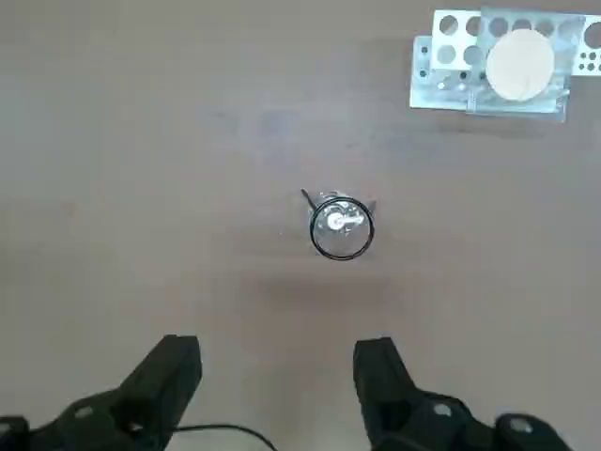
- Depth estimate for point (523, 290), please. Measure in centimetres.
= 59.8
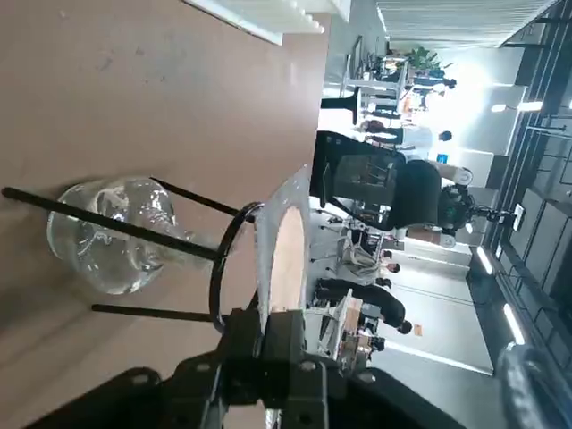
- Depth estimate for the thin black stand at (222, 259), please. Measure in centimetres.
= 17.6
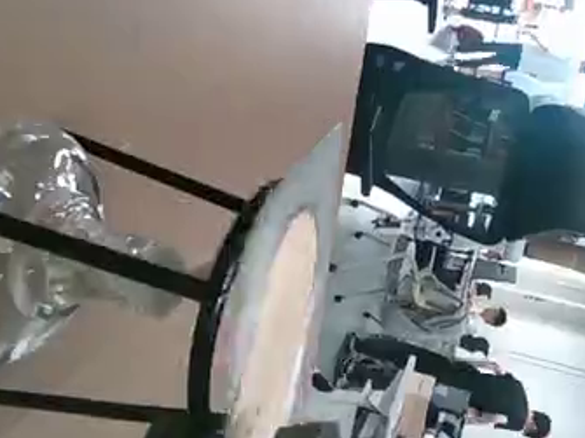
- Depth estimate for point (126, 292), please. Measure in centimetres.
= 18.9
